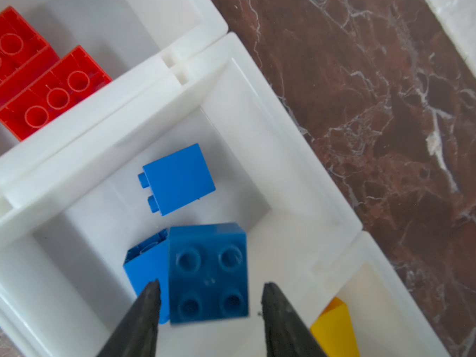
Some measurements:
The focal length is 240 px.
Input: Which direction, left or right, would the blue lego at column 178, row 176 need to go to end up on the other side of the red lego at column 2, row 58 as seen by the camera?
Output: left
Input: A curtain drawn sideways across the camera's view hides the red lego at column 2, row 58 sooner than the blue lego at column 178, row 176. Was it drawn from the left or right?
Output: left
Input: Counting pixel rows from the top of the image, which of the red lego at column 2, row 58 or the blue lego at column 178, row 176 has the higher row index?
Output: the blue lego
